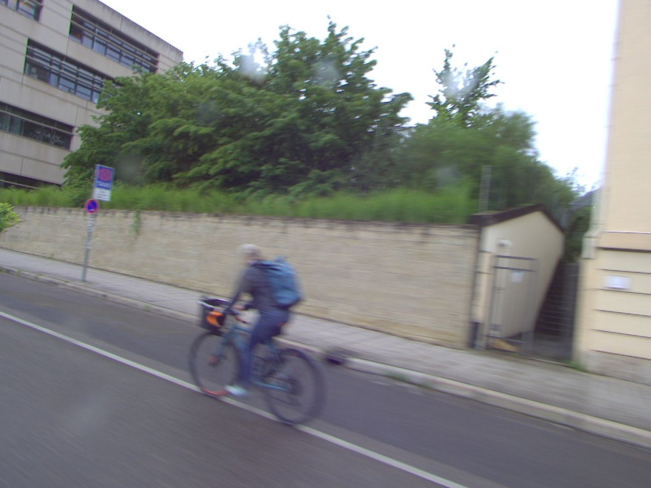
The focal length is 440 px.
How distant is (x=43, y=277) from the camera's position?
1268cm

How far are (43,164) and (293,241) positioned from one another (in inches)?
1068

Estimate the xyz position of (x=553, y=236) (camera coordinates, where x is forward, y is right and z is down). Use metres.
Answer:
(16.53, 8.72, -0.27)

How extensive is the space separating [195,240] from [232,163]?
10.6 ft

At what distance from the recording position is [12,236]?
65.7 ft

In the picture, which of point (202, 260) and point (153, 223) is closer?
point (202, 260)

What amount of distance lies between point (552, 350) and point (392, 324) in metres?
4.40

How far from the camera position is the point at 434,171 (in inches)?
495

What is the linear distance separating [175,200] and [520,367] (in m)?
11.9

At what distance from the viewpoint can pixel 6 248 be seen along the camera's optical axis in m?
20.2

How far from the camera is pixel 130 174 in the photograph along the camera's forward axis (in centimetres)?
2449

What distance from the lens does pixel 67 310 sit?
858cm

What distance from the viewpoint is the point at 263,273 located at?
4.16 metres

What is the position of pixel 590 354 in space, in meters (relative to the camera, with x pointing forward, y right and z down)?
(8.39, 5.20, 2.10)

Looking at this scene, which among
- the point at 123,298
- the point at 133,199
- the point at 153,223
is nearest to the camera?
the point at 123,298

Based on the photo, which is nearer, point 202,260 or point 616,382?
point 616,382

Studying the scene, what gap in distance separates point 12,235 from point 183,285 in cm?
1135

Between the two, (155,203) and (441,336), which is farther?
(155,203)

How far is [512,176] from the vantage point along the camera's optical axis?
11.4 meters

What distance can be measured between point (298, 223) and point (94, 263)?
9.13 meters

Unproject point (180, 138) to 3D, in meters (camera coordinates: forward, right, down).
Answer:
(18.42, -5.93, -4.15)

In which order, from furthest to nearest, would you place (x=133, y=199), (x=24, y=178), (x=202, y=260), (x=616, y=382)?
(x=24, y=178) → (x=133, y=199) → (x=202, y=260) → (x=616, y=382)

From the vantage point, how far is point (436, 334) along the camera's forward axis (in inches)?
375
